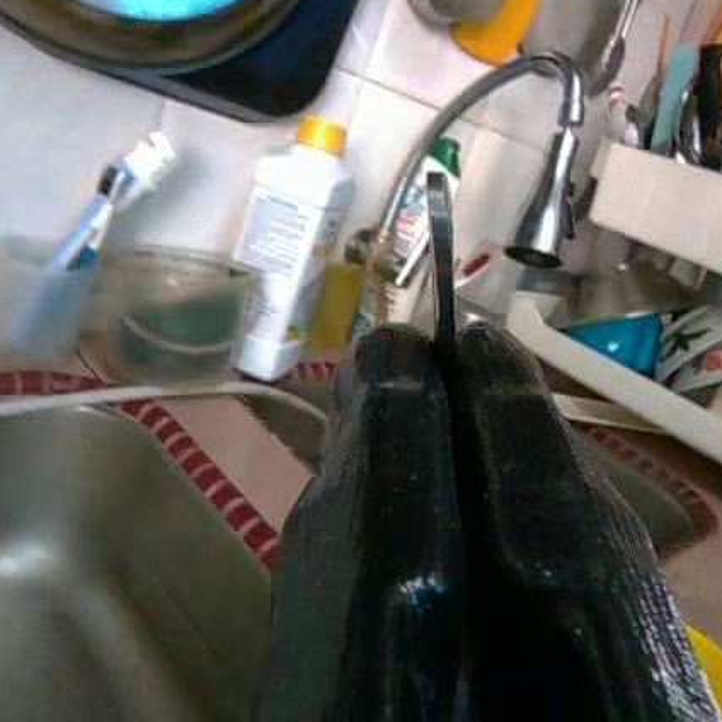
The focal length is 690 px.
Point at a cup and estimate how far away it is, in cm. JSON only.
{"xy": [26, 314], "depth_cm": 47.7}
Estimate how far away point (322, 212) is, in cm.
56.7
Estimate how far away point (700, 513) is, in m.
0.685
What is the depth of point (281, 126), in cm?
62.3
